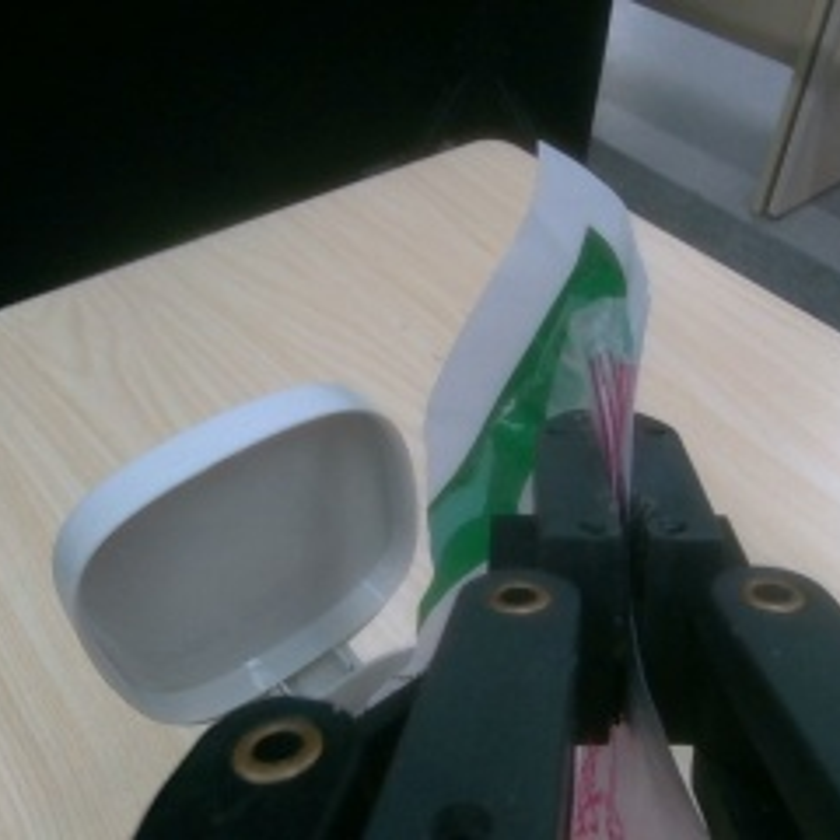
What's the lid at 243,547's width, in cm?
7.5 centimetres
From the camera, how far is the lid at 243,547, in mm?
Maybe 161 millimetres.
